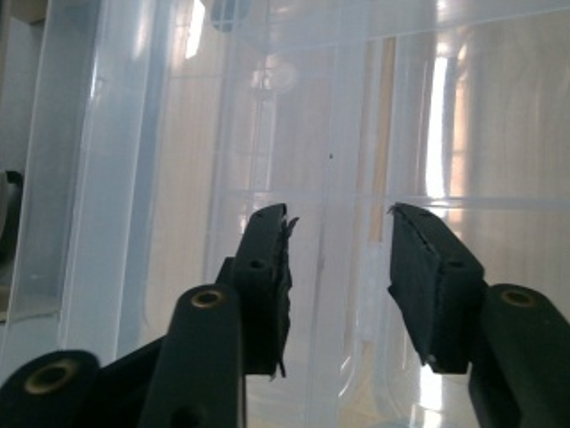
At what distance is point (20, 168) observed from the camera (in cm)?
162.1

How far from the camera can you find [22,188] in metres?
1.625

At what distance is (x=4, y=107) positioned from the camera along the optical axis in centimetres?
173.0

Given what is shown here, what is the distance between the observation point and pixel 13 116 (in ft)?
5.545
